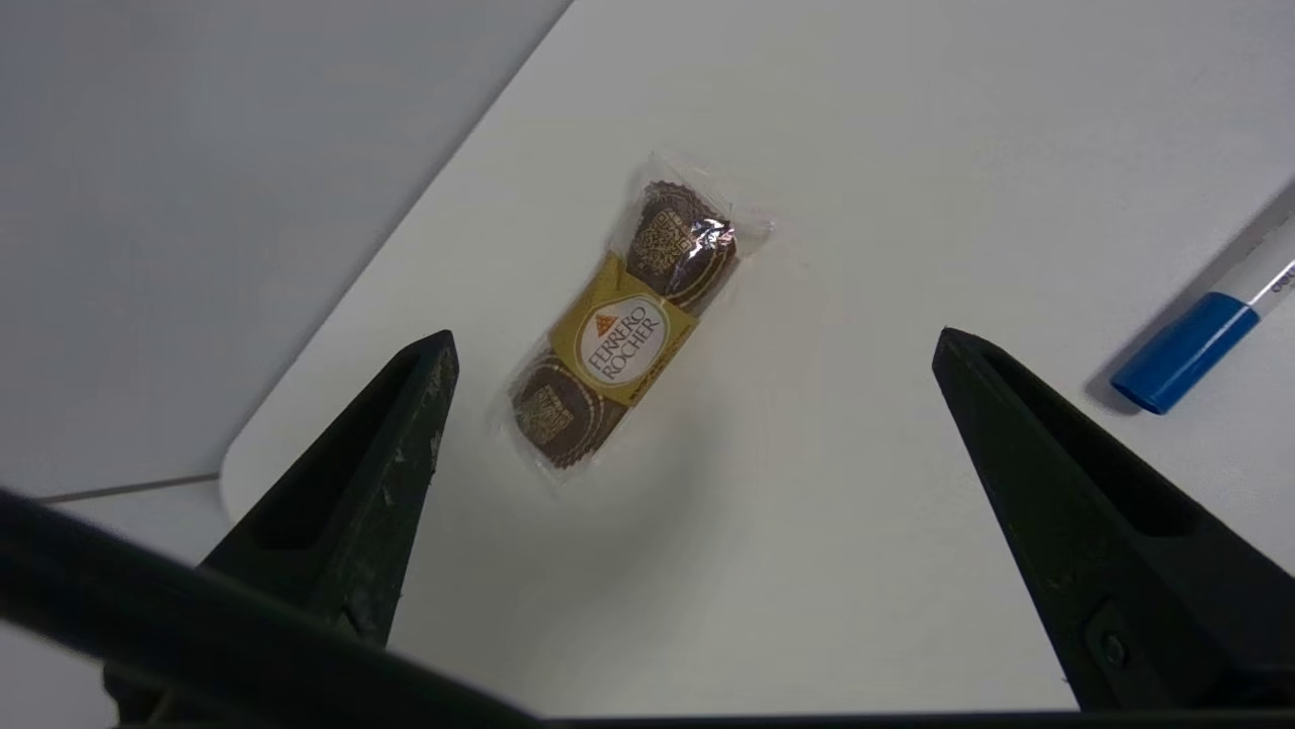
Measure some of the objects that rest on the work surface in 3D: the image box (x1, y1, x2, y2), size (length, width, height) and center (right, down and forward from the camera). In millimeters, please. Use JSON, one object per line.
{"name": "ferrero rocher chocolate pack", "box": [508, 161, 745, 472], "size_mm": [120, 44, 38], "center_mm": [-8, -10, 251]}

